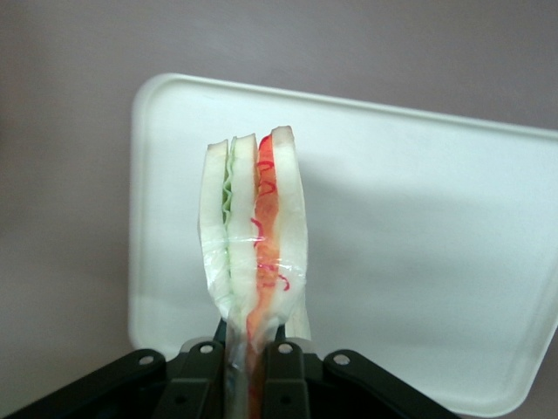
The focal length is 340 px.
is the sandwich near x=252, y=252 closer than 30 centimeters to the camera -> Yes
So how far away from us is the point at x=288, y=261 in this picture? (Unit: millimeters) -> 142
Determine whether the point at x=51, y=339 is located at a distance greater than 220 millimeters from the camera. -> Yes
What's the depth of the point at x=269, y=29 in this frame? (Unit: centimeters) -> 25.6
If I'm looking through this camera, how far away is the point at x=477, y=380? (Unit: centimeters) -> 32.6
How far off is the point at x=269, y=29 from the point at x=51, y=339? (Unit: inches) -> 14.2
